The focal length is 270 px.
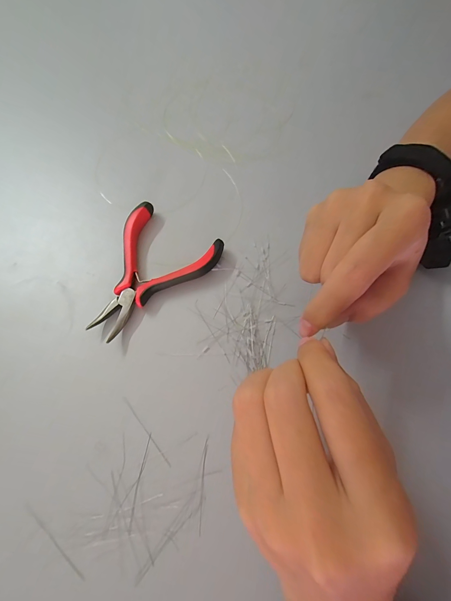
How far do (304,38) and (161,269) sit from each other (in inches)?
40.02

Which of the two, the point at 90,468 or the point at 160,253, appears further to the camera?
the point at 160,253

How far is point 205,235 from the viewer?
249 mm

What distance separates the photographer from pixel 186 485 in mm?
176

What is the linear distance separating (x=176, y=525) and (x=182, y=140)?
32.8 cm

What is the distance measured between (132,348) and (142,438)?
0.205ft

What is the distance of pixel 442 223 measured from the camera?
8.35 inches

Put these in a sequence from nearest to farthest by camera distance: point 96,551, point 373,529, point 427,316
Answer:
point 373,529 → point 96,551 → point 427,316

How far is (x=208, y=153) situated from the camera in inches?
11.04

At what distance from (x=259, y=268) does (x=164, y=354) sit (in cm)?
10.6

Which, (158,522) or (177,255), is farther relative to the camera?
(177,255)

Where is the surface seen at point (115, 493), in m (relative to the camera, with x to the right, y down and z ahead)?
(-0.070, 0.123, 0.172)

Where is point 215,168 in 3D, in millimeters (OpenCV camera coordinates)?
(-10, -135, 274)

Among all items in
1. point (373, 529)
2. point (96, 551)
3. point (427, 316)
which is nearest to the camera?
point (373, 529)

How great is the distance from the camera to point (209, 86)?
1.022 feet

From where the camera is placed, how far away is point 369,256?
0.120 metres

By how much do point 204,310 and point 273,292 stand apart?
0.060 metres

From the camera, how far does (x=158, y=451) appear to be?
18.2 centimetres

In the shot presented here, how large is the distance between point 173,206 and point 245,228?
72 mm

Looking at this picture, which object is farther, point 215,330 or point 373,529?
point 215,330

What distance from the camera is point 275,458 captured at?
0.316 ft

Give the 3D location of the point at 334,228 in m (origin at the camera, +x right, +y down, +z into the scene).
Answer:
(0.058, -0.039, 0.145)

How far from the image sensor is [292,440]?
9.3 cm
